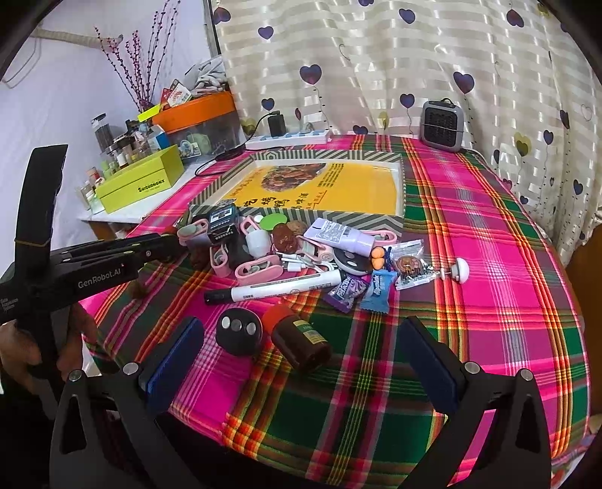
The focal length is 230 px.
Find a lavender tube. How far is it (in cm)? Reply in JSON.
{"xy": [338, 234], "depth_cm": 22.6}
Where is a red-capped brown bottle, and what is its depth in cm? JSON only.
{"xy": [297, 338], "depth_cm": 15.1}
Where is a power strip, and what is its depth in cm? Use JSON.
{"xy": [287, 138], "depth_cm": 60.9}
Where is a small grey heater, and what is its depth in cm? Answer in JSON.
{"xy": [442, 125], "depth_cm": 44.4}
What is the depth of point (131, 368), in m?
0.060
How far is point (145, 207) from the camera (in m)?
0.494
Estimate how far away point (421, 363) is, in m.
0.080
